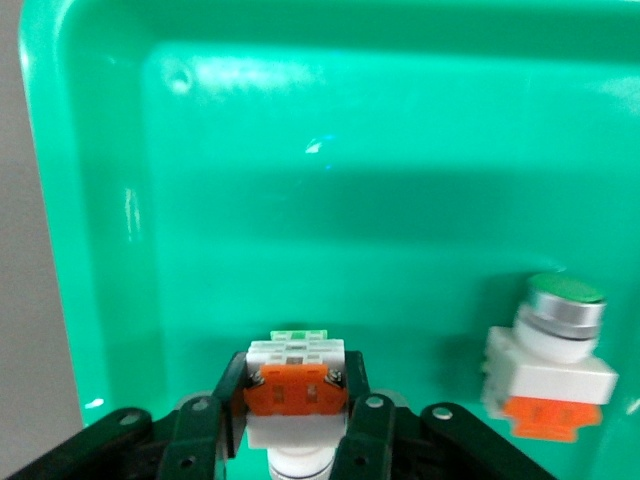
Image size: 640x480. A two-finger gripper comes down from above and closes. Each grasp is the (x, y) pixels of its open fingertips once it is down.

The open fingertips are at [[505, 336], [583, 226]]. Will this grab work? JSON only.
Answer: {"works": false, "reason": "finger_hits_object"}

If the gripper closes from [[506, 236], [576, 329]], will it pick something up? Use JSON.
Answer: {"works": false, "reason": "finger_hits_object"}

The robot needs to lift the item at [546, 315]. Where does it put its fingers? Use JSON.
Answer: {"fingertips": [[466, 341], [605, 350]]}

